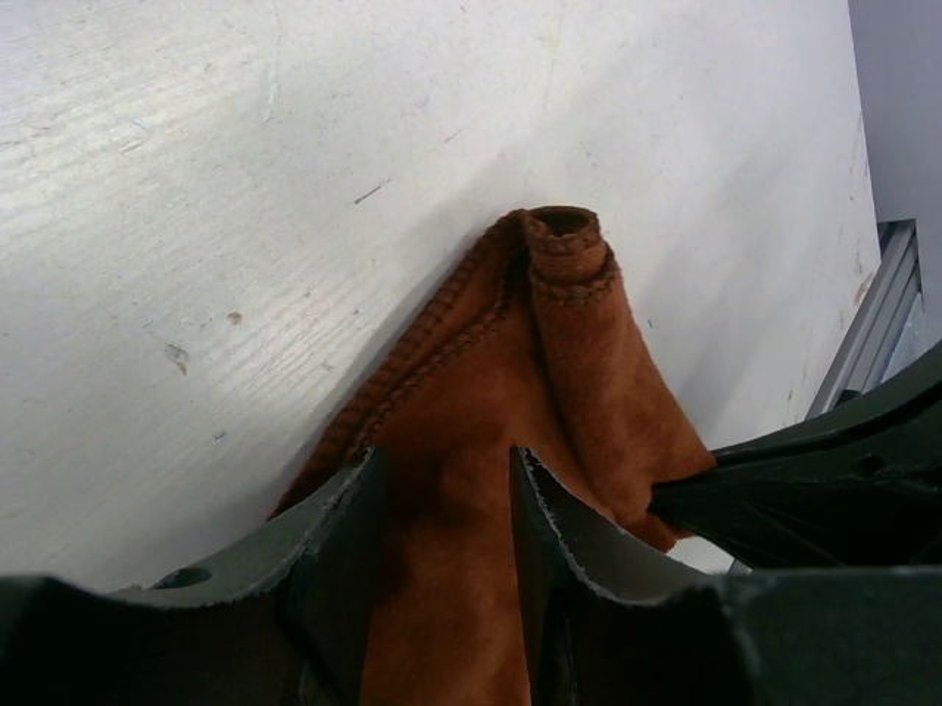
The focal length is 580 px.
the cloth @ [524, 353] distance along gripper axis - 4 centimetres
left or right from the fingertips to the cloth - right
